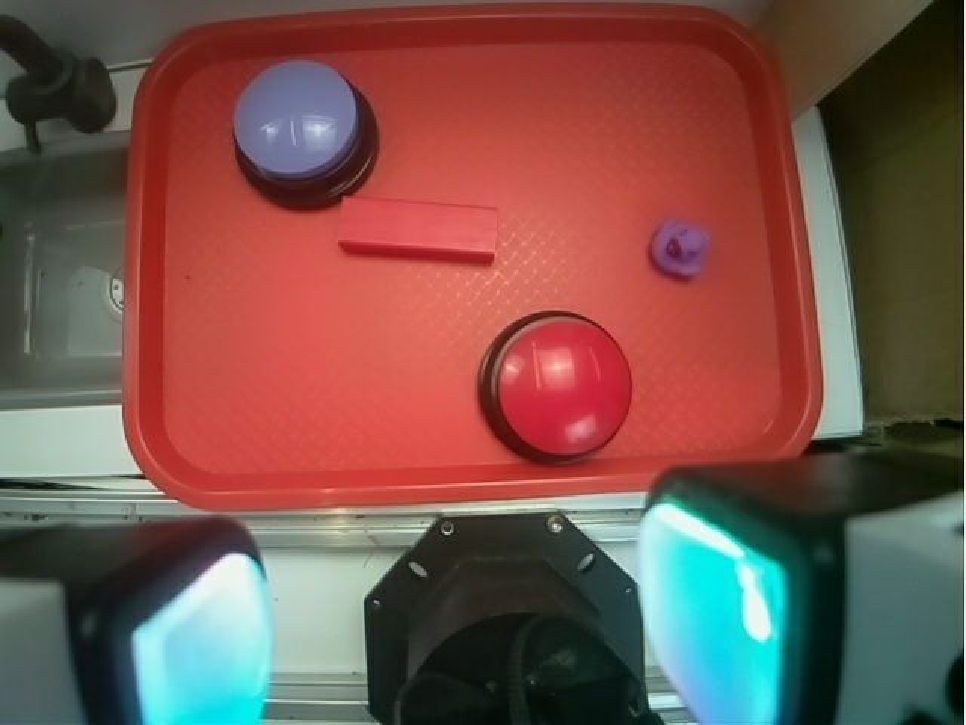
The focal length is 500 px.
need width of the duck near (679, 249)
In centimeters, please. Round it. I'd estimate 3 cm.
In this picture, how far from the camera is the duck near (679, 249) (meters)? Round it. The duck near (679, 249) sits about 0.29 m away.
